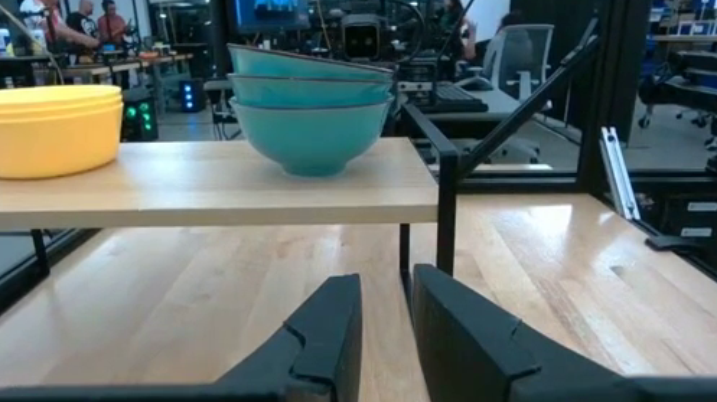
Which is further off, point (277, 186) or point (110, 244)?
point (110, 244)

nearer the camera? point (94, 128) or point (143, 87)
point (94, 128)

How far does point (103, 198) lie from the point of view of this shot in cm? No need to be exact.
about 31 centimetres

